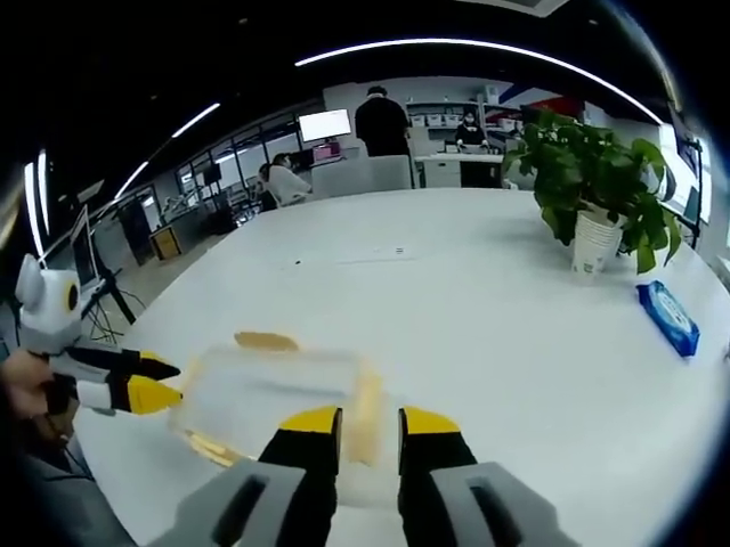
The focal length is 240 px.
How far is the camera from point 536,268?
336 mm

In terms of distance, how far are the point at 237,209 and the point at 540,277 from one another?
4.585 metres

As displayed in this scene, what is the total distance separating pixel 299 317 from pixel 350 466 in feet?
0.728

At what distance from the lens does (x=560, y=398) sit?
159mm

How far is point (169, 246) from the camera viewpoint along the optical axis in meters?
3.128

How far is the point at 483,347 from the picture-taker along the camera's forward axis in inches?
9.31

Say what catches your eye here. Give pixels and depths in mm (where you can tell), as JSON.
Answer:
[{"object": "leafy green plant", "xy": [592, 170]}, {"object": "flat blue packet", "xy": [668, 319]}, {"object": "lit screen", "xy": [323, 123], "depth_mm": 2075}, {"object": "broad white desk", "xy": [478, 298], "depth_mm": 304}, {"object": "white cup", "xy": [591, 245]}]

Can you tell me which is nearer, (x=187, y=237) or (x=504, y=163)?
(x=504, y=163)

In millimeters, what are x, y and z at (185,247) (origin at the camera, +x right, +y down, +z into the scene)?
(-3156, -785, 3240)

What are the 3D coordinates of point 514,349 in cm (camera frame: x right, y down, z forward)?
(16.4, 6.3, 22.3)

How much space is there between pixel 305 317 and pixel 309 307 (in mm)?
23

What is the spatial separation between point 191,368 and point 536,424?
426mm

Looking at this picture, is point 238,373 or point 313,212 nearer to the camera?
point 238,373

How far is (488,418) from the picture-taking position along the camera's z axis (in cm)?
17.0

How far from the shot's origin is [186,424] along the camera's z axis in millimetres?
192

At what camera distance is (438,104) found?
290.1 cm

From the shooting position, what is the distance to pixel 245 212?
371.0 cm

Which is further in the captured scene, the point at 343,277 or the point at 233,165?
the point at 233,165
